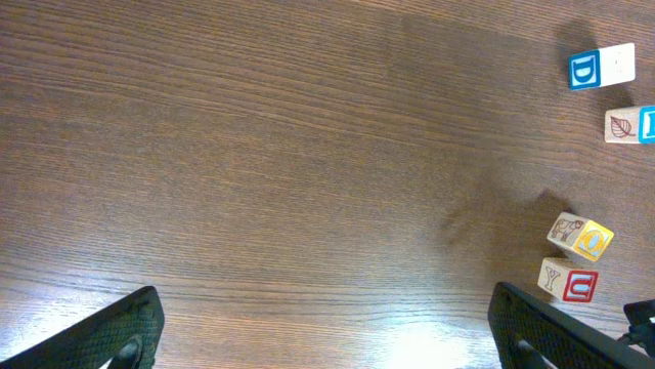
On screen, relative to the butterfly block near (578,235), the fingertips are lower.
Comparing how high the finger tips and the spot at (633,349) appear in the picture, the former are higher.
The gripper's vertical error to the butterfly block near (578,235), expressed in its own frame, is 94mm down.
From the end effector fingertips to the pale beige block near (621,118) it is 337mm.
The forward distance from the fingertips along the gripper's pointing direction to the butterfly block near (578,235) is 170mm.
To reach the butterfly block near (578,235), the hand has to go right.
